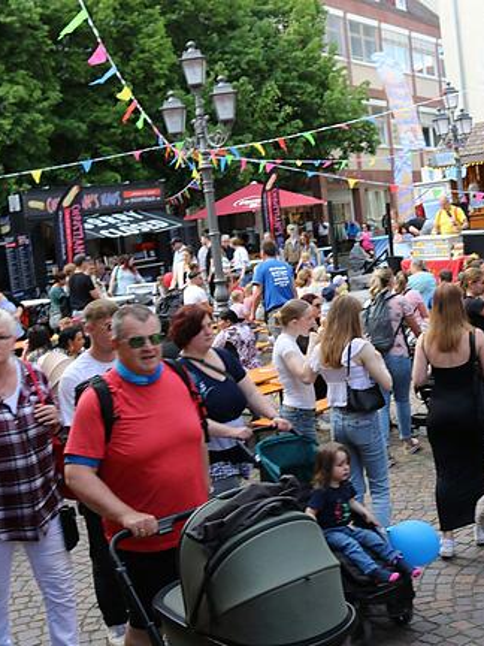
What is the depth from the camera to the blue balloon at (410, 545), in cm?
595.3
